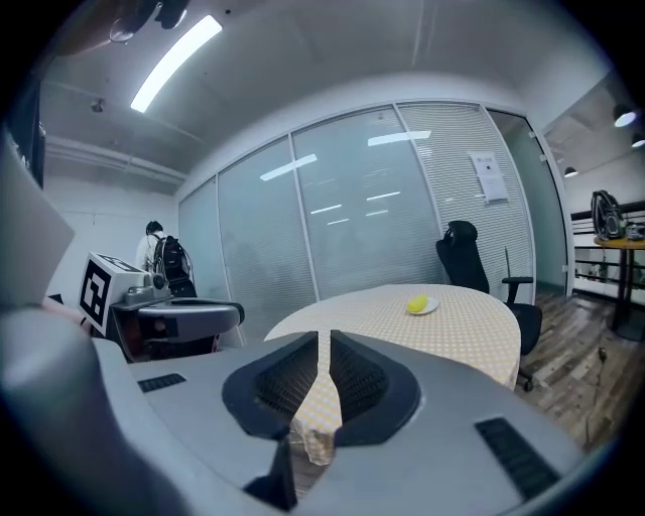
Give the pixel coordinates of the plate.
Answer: 431,304
